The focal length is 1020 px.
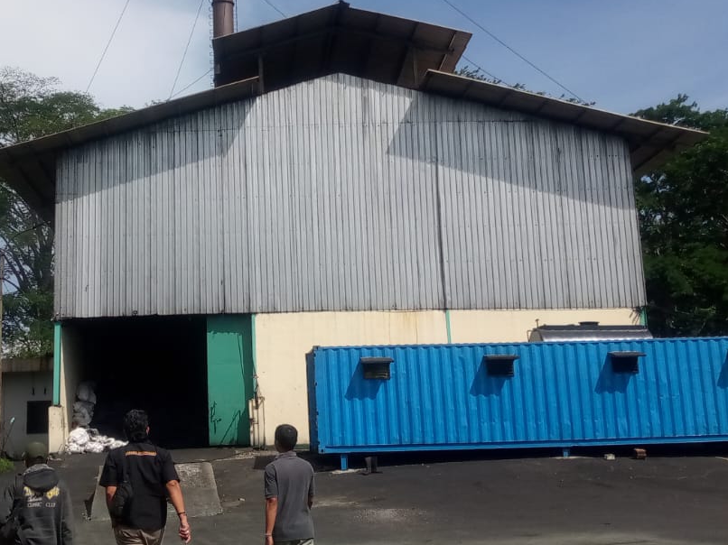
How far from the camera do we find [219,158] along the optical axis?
23588 millimetres

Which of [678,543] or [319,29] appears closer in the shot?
[678,543]

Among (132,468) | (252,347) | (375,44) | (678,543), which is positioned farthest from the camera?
(375,44)

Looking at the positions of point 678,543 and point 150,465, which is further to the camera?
point 678,543

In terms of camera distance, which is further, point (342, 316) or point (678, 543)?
point (342, 316)

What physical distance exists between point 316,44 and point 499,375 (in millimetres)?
11702

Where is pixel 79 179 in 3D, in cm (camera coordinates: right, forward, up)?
(-673, 2343, 220)

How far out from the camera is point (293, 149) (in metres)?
23.8

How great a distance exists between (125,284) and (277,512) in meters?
16.5

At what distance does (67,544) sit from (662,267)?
90.2 ft

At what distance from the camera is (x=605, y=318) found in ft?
79.9

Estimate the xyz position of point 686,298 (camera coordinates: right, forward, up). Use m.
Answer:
(9.65, 32.21, -0.73)

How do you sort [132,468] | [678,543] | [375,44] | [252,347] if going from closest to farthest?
[132,468] < [678,543] < [252,347] < [375,44]

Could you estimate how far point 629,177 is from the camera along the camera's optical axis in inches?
995

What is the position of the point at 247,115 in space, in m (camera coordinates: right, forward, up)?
(-2.74, 23.78, 3.71)

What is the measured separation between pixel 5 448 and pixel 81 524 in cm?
1622

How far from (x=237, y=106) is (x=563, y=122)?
787 centimetres

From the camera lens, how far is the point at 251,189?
77.1 feet

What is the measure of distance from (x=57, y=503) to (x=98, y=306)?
16338 millimetres

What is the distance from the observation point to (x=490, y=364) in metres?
20.0

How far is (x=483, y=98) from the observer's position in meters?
24.8

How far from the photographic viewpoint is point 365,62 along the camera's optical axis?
29023mm

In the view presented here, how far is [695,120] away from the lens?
36.4m
